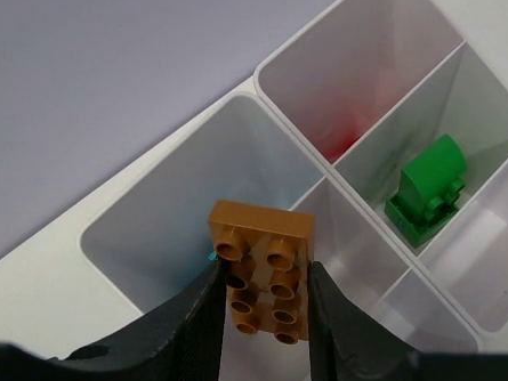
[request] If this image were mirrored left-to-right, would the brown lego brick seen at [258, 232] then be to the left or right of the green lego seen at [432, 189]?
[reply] right
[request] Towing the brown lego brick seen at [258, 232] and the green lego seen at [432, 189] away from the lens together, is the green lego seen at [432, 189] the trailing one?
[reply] no
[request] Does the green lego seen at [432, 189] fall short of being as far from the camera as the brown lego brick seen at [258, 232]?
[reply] no
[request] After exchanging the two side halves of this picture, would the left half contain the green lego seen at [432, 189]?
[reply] yes
